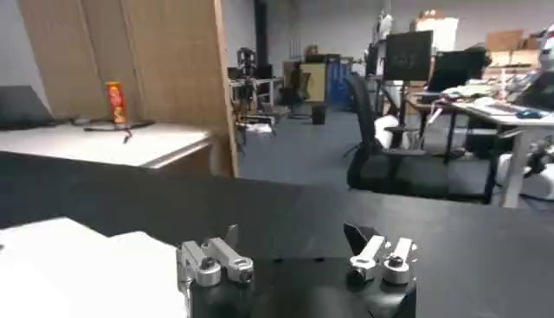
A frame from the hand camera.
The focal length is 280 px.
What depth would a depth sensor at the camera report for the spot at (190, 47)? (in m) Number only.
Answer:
1.50
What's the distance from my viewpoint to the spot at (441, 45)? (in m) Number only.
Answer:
5.81
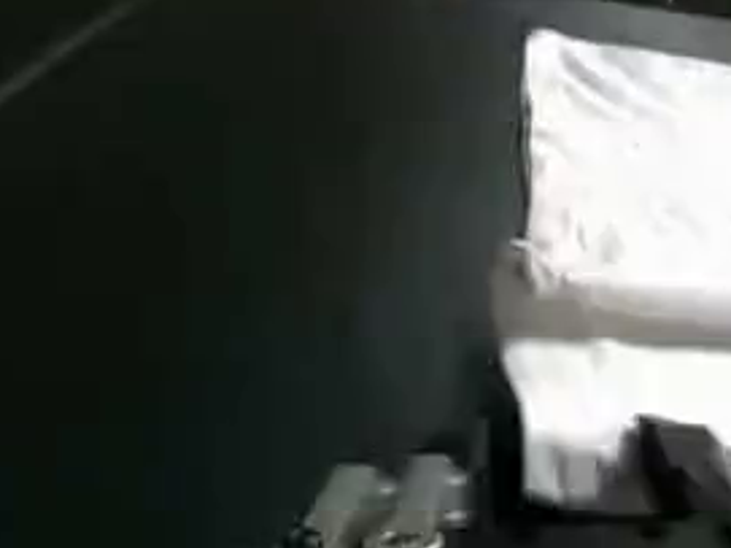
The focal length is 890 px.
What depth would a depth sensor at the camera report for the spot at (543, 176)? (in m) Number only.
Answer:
0.35
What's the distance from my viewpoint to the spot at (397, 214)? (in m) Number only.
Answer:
0.34
